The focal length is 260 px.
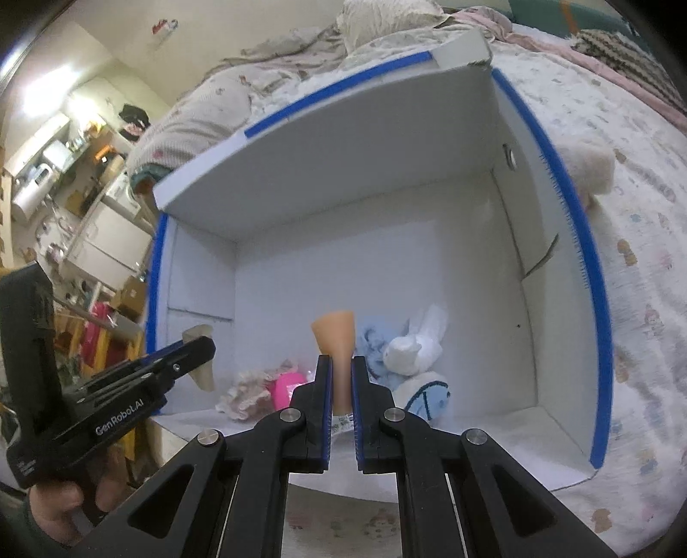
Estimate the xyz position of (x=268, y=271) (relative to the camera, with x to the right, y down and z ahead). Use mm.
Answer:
(-87, -31, 302)

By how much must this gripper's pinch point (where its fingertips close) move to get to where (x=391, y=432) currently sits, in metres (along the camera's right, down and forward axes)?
(0.014, 0.005, -0.056)

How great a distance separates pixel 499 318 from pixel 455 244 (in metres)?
0.073

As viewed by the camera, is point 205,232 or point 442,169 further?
point 205,232

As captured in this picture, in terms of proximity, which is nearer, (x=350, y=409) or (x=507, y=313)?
(x=350, y=409)

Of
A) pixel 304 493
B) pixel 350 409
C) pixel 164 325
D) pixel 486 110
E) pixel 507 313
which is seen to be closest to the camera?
pixel 350 409

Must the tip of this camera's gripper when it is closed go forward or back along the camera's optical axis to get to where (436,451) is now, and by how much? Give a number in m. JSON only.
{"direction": "back", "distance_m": 0.068}

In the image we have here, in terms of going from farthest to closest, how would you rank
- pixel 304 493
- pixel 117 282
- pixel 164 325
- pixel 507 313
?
pixel 117 282 → pixel 164 325 → pixel 304 493 → pixel 507 313

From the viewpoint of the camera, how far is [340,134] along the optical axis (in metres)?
0.171

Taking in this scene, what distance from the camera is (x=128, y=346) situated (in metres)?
1.226

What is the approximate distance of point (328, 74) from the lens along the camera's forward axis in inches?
27.20

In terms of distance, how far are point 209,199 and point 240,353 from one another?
181 millimetres

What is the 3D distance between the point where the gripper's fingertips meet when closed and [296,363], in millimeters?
140

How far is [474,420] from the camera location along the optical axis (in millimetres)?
172

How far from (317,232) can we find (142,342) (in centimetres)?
145.7

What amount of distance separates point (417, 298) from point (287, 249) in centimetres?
15.7

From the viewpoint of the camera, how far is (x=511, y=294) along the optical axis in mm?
182

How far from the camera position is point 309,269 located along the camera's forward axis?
27.4cm

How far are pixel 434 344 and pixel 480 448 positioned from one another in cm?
11.7

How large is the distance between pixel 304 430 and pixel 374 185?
0.735 ft

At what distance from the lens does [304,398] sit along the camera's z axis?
0.305ft

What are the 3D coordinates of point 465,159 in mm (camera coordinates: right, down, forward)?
(109, -122, 192)

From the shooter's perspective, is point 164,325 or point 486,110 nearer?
point 486,110

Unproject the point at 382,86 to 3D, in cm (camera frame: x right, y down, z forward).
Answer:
(2.6, -13.5, 12.8)

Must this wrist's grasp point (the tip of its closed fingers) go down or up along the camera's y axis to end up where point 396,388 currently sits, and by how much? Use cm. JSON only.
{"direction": "down", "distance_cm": 2.7}

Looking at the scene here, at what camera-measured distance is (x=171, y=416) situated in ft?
0.661

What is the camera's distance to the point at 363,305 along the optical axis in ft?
0.783
